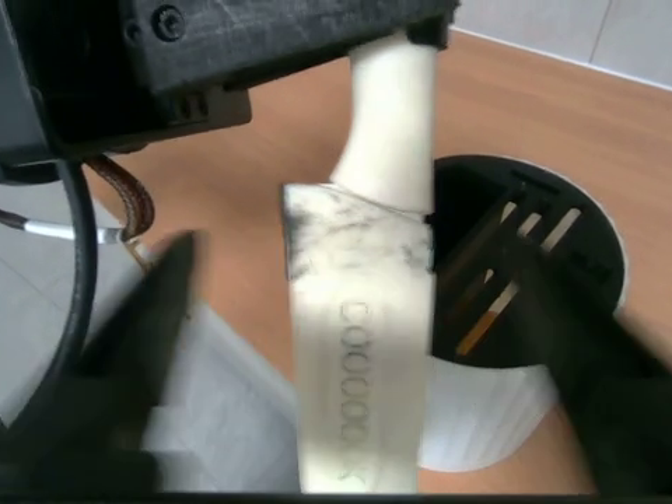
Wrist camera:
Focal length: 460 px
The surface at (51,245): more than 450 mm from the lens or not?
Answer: Yes
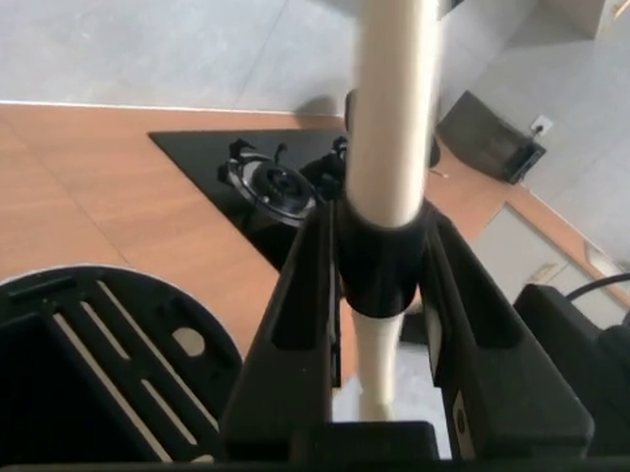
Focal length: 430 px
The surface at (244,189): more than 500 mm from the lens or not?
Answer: Yes
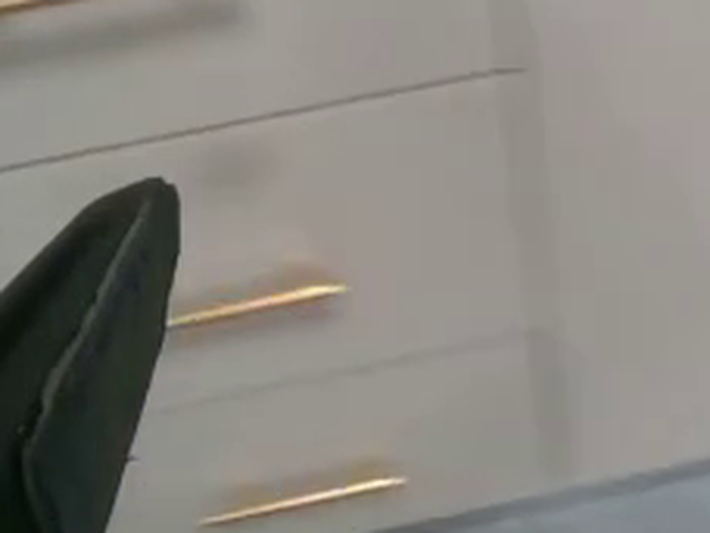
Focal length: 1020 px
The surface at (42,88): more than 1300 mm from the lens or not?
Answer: No
